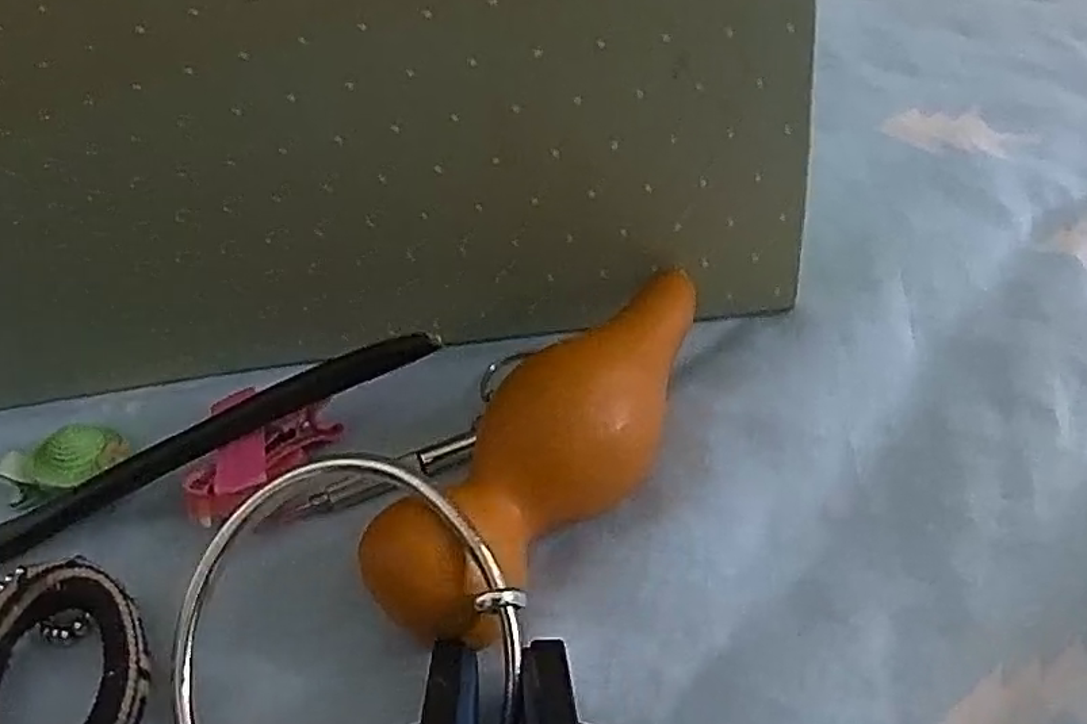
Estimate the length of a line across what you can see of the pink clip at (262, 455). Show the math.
True size ≈ 3.3 cm
Edge pixels: (185, 510), (319, 415)
Size in pixels = √((319 − 185)² + (510 − 415)²) = 164 px
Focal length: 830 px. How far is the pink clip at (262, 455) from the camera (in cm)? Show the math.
Depth = focal length × true size / size in pixels = 830 × 3.3 / 164 = 16.7 cm
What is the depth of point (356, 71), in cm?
12.5
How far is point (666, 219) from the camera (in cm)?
14.8
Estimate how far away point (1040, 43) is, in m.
0.213
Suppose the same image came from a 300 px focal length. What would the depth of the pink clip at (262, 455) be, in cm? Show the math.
Depth = focal length × true size / size in pixels = 300 × 3.3 / 164 = 6.0 cm
